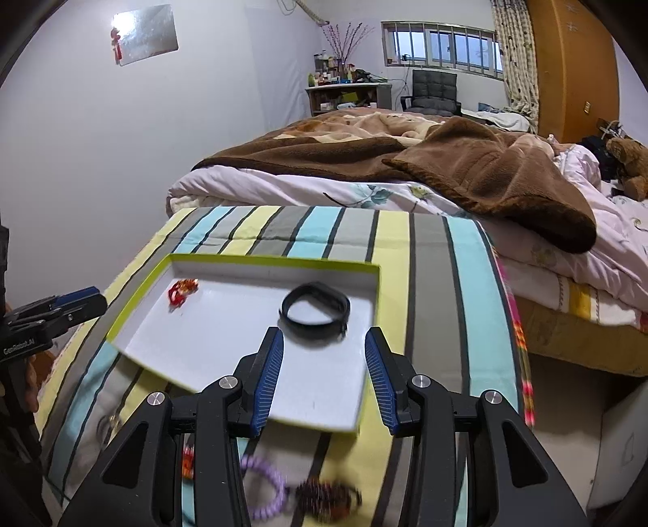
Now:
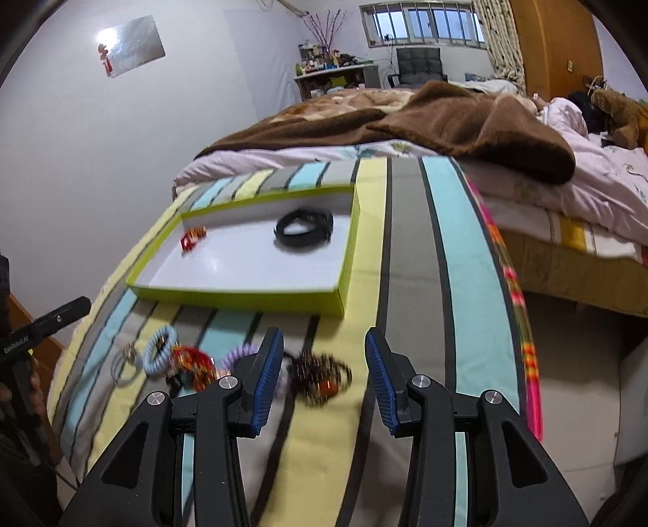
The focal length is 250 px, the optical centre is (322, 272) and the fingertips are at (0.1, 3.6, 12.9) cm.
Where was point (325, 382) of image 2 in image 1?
[335, 509]
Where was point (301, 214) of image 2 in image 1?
[311, 290]
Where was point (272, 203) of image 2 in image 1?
[277, 268]
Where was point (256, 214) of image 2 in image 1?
[258, 275]
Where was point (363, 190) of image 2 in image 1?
[382, 259]
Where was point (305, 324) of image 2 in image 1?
[314, 441]
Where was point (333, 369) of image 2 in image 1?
[343, 495]
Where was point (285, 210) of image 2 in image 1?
[292, 278]
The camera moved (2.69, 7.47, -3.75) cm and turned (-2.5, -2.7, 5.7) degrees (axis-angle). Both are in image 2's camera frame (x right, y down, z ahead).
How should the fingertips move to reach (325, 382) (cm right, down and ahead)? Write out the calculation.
Same point in image 1: (335, 509)
Lens distortion: too large to triangulate
Depth ≈ 14.7 cm
Right of the camera ≈ 0.2 cm
Down from the camera ≈ 7.0 cm
Offset = (right, down, depth) - fingertips = (0.2, 7.0, 14.7) - (0.1, 3.6, 12.9) = (0.1, 3.4, 1.8) cm
Between the fingers? no
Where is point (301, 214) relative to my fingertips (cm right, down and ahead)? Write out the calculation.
Same point in image 1: (311, 290)
Lens distortion: small
Corrected for the turn = (311, 290) rotated by (2.5, 2.7, -5.7) degrees = (324, 279)
Disparity in y = 279 - 214 = 65 px
Pixels from centre = 279 - 272 = 7 px
Depth = (focal length × move down - pixels from centre × move ahead) / disparity = (250 × 7.47 - 7 × (-3.75)) / 65 = (1867.5 - (-26.25)) / 65 = 1893.75 / 65 = 29.1 cm
Right of the camera = (x - centre x) × depth / focal length = (301 - 322) × 29.1 / 250 = -2.4 cm
Down from the camera = (y - centre y) × depth / focal length = (214 - 272) × 29.1 / 250 = -6.8 cm
Offset = (right, down, depth) - fingertips = (-2.4, -6.8, 29.1) - (0.1, 3.6, 12.9) = (-2.5, -10.4, 16.2) cm
Between the fingers? no
